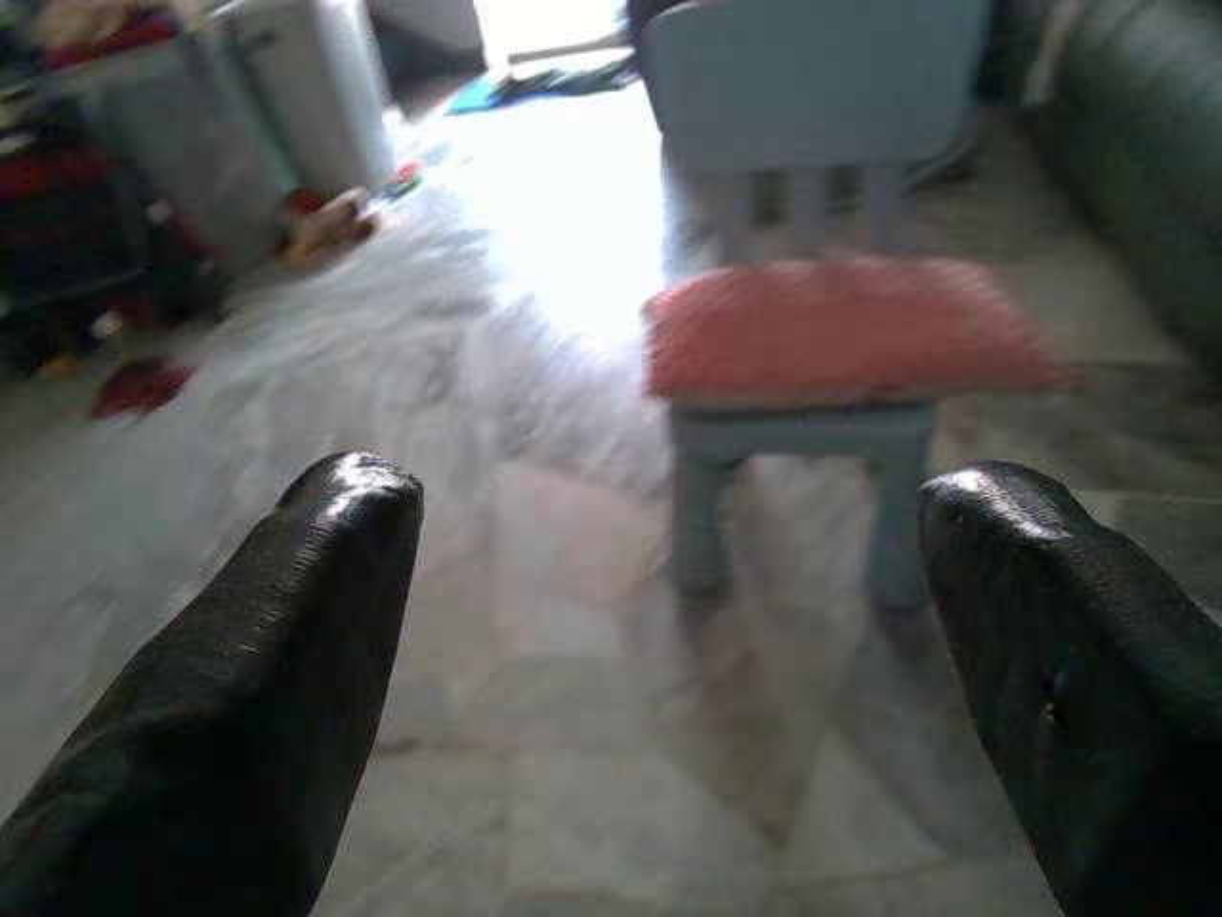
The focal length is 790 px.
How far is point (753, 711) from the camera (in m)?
0.907
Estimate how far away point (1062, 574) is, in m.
0.072
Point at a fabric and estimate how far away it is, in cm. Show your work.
Pixel: (860, 329)
Edge pixels: (651, 339), (1029, 324)
Span in pixels = sqrt((1029 - 651)^2 + (339 - 324)^2) = 378 px
Physical span ≈ 40.4 cm
Distance = focal length * physical span / span in pixels = 790 * 40.4 / 378 = 84.4 cm
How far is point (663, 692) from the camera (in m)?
0.940
